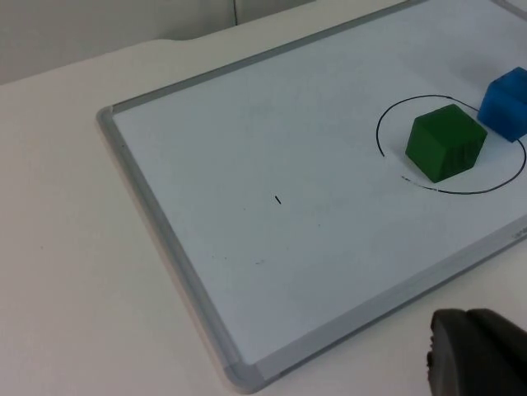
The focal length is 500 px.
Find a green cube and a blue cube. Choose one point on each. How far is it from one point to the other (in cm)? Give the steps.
Green cube: at (445, 143), depth ~ 47.7 cm
Blue cube: at (504, 102), depth ~ 51.1 cm
Gap across the image ~ 8.4 cm
Depth gap = 51.1 - 47.7 = 3.4 cm
Straight-line distance = sqrt(gap across the image**2 + depth gap**2) = sqrt(8.4**2 + 3.4**2) = 9.1 cm
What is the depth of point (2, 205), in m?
0.52
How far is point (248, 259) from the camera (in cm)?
46.3
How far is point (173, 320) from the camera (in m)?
0.43
